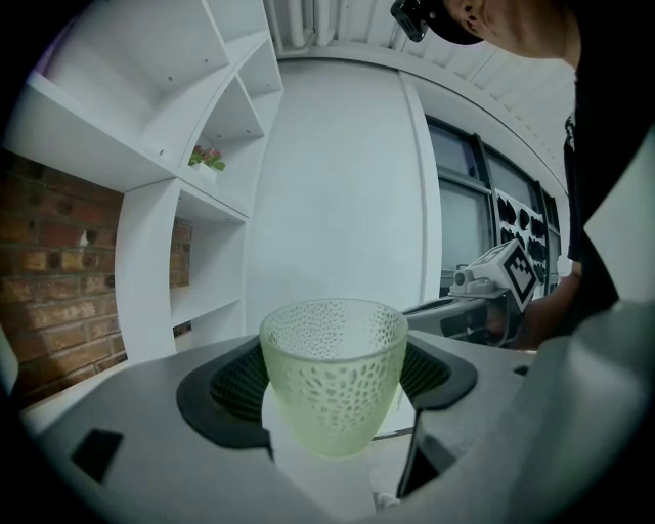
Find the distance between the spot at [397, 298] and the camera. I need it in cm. Around 64.0 centimetres.
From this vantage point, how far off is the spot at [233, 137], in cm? 42.5 centimetres from the camera.
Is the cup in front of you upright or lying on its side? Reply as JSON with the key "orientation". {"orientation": "upright"}
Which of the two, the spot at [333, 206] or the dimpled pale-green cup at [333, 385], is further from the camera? The spot at [333, 206], I'd say.
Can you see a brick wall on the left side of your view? Yes, part of a brick wall is visible on the left.
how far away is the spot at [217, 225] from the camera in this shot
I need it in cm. Depth: 43.1 centimetres.
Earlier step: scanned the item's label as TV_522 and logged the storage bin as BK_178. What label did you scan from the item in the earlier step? The label scanned from the item was TV_522.
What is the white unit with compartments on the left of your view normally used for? It is a shelving unit, normally used for storing or displaying things.
